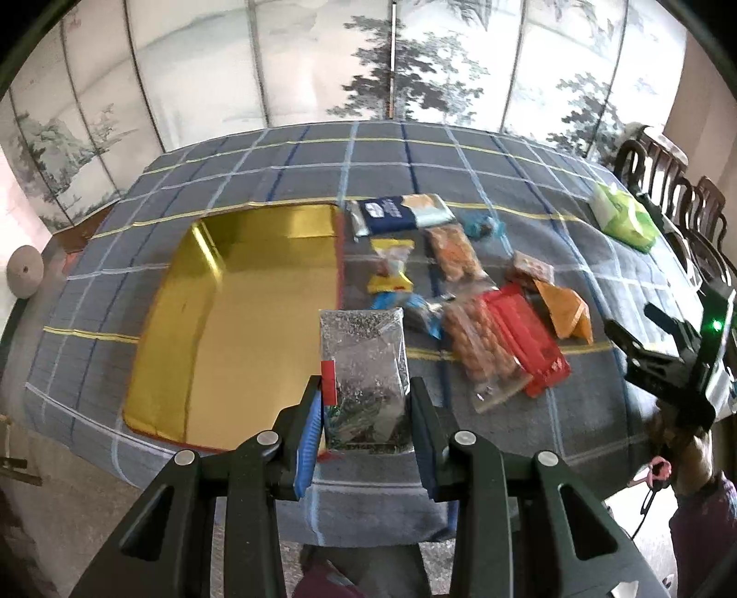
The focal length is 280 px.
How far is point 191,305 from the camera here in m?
0.266

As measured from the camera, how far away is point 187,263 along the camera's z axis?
264 mm

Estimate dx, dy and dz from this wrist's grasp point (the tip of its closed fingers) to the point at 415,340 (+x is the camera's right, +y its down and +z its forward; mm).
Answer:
(42, -11, 112)

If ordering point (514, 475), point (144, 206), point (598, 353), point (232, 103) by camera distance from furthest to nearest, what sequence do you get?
point (232, 103), point (144, 206), point (598, 353), point (514, 475)

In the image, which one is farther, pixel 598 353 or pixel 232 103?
pixel 232 103

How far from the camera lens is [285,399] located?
0.710 feet

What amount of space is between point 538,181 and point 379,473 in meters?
0.532

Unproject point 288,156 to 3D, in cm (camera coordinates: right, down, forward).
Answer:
(-14.3, -28.3, 44.5)

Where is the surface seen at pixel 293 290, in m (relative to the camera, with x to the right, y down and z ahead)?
(-0.074, -0.021, 0.276)

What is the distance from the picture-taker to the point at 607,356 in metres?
0.227

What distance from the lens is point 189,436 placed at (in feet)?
0.632

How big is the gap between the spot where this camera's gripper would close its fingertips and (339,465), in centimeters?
10.0

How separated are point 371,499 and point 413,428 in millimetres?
121

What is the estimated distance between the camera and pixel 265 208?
274mm

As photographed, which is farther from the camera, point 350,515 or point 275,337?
point 275,337

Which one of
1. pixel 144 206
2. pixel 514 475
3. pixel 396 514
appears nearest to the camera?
pixel 514 475

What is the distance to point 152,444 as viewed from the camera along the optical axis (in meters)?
0.183

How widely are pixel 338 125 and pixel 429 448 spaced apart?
25.42 inches

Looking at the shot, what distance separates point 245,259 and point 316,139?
342 mm

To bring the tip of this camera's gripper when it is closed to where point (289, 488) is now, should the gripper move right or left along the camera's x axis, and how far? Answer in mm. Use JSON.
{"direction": "left", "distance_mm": 20}

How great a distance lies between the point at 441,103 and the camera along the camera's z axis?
0.851 metres

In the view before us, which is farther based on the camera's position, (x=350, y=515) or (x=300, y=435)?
(x=350, y=515)

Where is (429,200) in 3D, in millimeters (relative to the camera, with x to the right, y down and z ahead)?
(78, -141, 334)

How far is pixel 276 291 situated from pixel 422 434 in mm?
228

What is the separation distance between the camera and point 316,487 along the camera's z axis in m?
0.178

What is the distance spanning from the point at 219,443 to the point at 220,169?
0.481 m

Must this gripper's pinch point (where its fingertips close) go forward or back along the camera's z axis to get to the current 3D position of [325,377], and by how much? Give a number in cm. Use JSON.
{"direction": "back", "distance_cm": 2.3}
